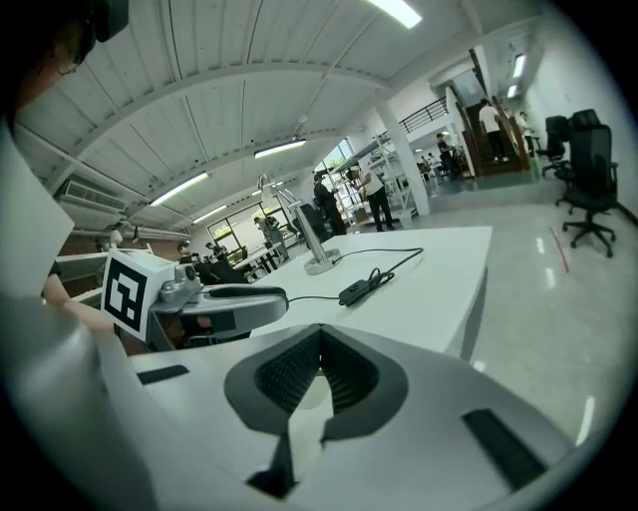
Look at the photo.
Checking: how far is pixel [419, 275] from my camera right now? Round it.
about 26 cm
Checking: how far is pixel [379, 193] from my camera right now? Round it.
about 257 cm
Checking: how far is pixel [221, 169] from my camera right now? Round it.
about 265 cm
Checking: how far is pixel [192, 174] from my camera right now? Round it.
about 221 cm
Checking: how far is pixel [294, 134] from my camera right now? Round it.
about 270 cm
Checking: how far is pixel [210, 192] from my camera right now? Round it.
about 327 cm
